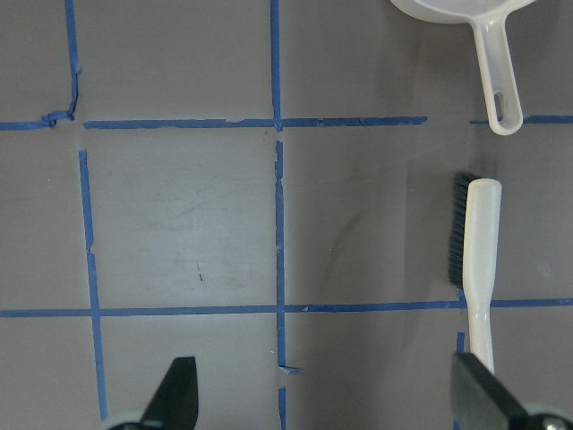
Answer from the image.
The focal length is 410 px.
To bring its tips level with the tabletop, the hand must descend 372 millimeters.
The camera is 522 millimeters above the tabletop.
